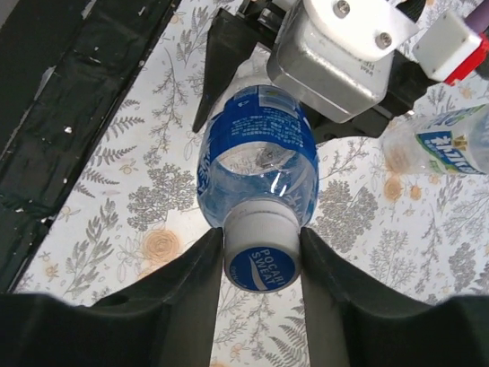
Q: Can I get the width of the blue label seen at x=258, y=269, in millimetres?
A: About 25 mm.
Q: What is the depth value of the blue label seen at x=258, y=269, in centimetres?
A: About 13.3 cm.
